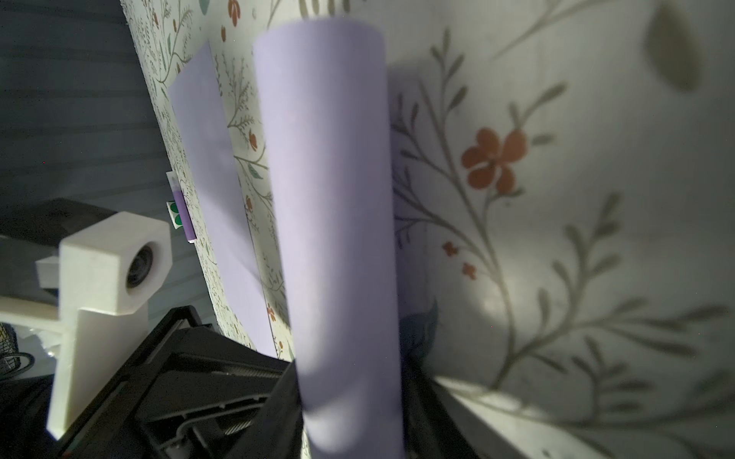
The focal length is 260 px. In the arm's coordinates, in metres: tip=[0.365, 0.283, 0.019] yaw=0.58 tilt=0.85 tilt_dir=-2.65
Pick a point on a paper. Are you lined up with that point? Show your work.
Paper: pixel (223, 185)
Spot straight below the gripper: (387, 348)
Error right in the picture: about -0.203 m
Error up in the picture: about 0.023 m
Picture right, in the arm's axes = (cos(yaw), sin(yaw)) = (cos(0.58), sin(0.58)) = (0.836, 0.548)
Picture up, in the arm's axes = (-sin(yaw), cos(yaw)) = (-0.548, 0.836)
Move = error right * picture right + error up * picture up = -0.203 * (0.836, 0.548) + 0.023 * (-0.548, 0.836) = (-0.182, -0.092) m
New position = tip + move = (0.365, 0.283) + (-0.182, -0.092) = (0.183, 0.191) m
Distance to move = sqrt((-0.182)^2 + (-0.092)^2) = 0.204 m
Lined up (within 0.02 m)? 0.204 >= 0.02, so no
